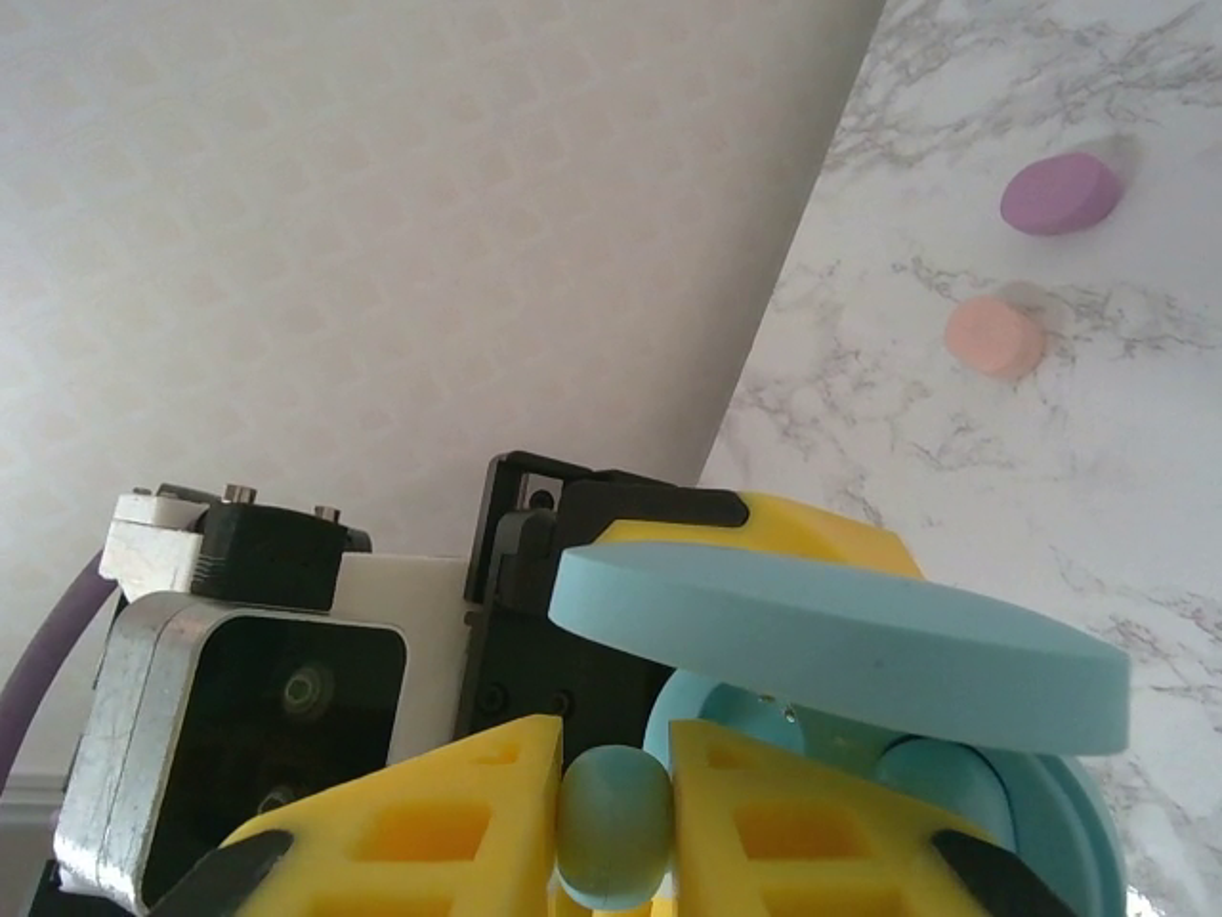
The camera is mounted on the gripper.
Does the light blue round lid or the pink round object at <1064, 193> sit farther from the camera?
the pink round object
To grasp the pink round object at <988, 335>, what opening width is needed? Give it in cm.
roughly 4.0 cm
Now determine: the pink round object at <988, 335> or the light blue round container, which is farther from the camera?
the pink round object
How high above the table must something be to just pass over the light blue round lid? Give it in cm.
roughly 35.7 cm
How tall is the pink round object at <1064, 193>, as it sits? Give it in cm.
roughly 2.6 cm
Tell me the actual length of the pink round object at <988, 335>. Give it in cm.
roughly 5.8 cm
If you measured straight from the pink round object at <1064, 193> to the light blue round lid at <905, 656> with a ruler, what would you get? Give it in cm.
roughly 46.2 cm
